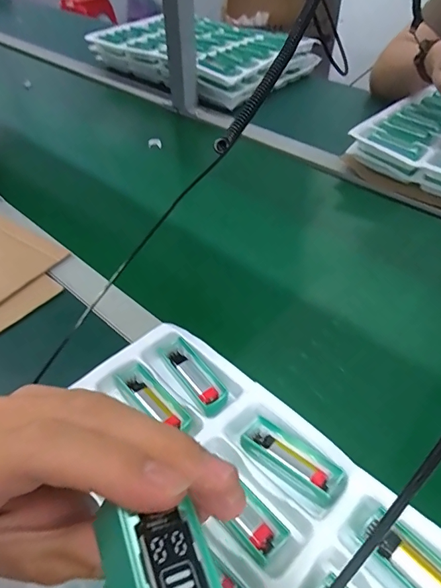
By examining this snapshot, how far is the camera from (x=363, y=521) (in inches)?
11.73

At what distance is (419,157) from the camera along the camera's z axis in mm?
597

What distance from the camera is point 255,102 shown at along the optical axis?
0.865ft

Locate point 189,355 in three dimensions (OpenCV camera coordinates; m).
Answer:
(-0.030, 0.060, 0.403)

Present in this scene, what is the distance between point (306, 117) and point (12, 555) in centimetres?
98.6

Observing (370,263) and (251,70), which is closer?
(370,263)

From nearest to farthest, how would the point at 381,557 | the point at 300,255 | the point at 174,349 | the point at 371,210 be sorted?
the point at 381,557 < the point at 174,349 < the point at 371,210 < the point at 300,255

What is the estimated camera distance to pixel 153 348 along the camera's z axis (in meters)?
0.41

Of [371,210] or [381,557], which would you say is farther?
[371,210]

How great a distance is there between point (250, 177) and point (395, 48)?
389mm

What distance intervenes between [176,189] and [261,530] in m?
0.69

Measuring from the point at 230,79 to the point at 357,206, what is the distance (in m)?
0.35

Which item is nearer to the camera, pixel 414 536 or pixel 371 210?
pixel 414 536

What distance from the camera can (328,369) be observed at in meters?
0.41

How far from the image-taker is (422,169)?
59.9 centimetres

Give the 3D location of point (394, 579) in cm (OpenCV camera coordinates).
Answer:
(11.5, 18.9, 27.6)

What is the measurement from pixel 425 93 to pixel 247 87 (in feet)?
1.06

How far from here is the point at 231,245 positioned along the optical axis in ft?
2.56

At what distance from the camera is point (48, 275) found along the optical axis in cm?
50.1

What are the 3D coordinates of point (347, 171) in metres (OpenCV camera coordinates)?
(0.201, -0.195, 0.664)

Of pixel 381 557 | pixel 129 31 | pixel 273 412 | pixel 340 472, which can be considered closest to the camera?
pixel 381 557

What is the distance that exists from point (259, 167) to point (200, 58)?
0.27 metres

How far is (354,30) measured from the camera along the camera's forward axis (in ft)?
4.71
